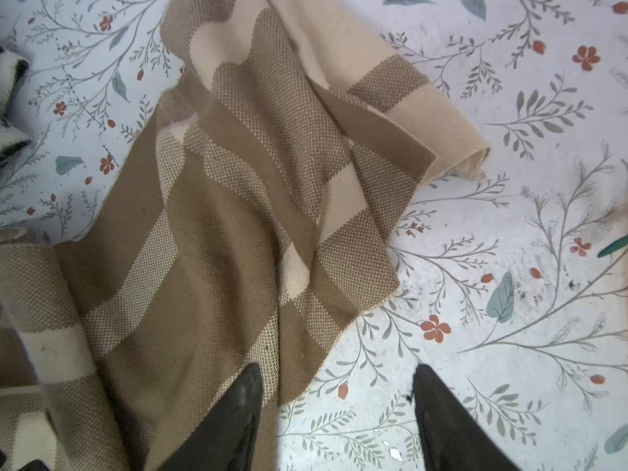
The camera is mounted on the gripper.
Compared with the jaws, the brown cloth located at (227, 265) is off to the left.
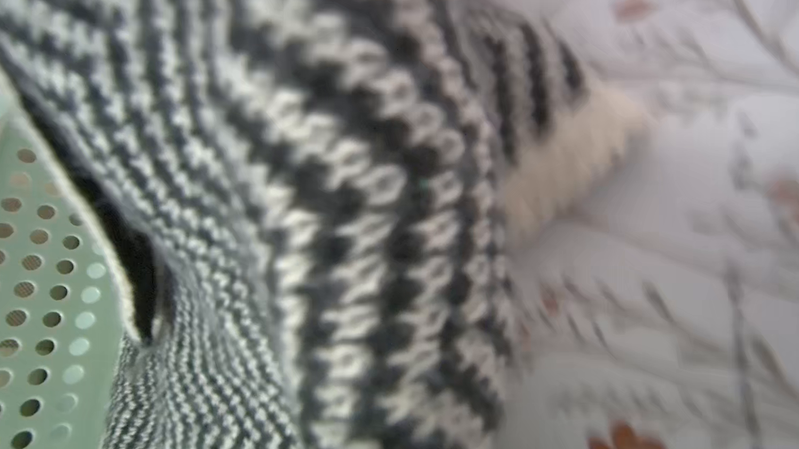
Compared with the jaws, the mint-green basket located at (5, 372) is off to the left.
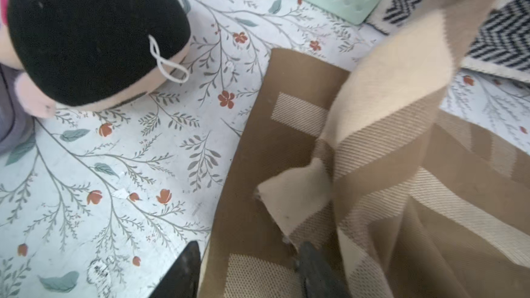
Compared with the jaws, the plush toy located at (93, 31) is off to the left.
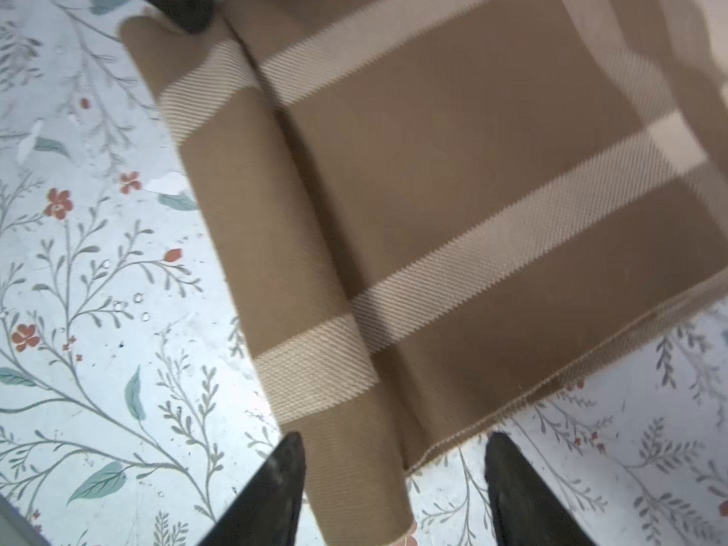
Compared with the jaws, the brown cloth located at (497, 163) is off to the right.
